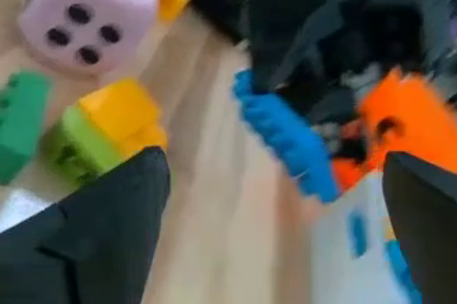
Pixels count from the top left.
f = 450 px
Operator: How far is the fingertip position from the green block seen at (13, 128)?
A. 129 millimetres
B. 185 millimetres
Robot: B
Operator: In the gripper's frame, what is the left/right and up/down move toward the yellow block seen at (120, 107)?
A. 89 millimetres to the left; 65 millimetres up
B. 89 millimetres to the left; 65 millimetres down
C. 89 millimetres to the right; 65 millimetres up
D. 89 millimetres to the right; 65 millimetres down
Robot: B
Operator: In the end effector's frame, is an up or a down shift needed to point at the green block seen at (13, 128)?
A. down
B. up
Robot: A
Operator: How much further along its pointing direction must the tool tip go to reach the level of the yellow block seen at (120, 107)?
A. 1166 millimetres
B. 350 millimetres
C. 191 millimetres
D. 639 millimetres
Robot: C
